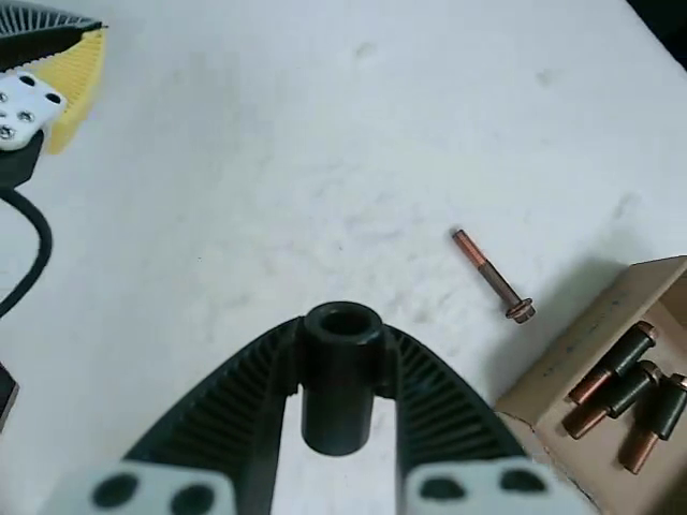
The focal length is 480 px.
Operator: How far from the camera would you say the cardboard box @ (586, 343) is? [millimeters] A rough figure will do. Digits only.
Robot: 294
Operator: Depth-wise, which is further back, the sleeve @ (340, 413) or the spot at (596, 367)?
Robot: spot at (596, 367)
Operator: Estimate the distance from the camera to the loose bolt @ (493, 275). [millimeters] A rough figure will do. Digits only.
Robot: 318
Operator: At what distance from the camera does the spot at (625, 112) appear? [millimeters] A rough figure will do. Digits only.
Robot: 356
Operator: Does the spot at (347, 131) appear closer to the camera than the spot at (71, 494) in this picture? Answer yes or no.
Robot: no
